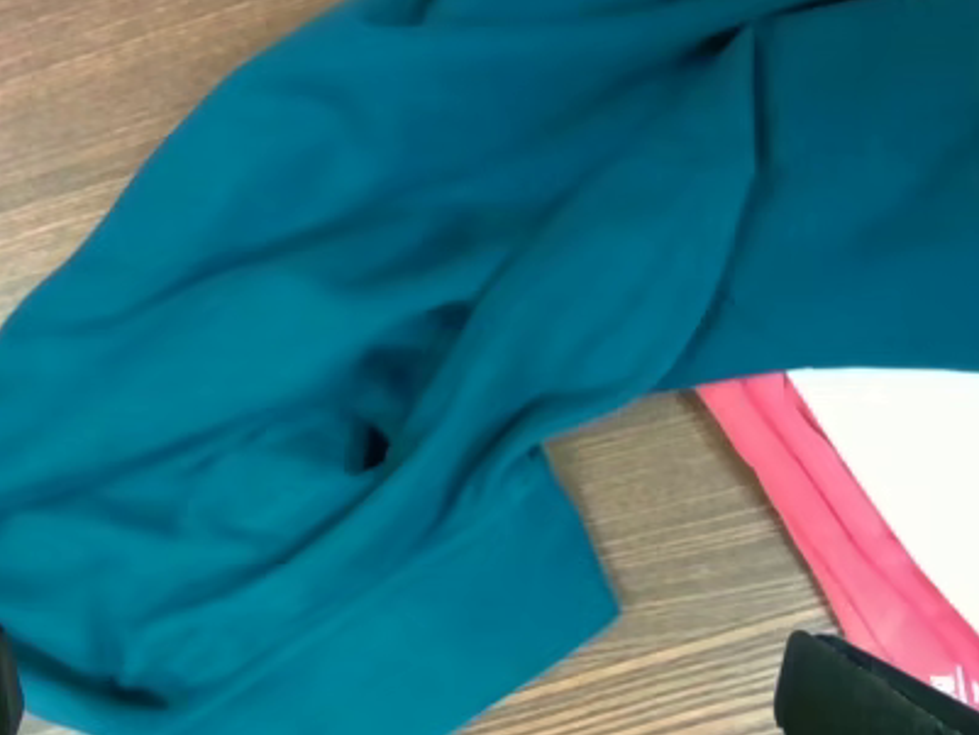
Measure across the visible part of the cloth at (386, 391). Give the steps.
True span ≈ 28.0 cm
Opposite edges: (222, 86), (538, 673)
Apparent span = sqrt((538 - 222)^2 + (673 - 86)^2) = 667 px
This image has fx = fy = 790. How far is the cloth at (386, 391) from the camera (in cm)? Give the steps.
Distance from the camera = focal length * true span / apparent span = 790 * 28.0 / 667 = 33.2 cm
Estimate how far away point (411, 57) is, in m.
0.33
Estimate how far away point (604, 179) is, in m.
0.32
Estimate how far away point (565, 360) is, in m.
0.31
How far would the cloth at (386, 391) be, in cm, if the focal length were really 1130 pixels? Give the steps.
Distance from the camera = focal length * true span / apparent span = 1130 * 28.0 / 667 = 47.4 cm
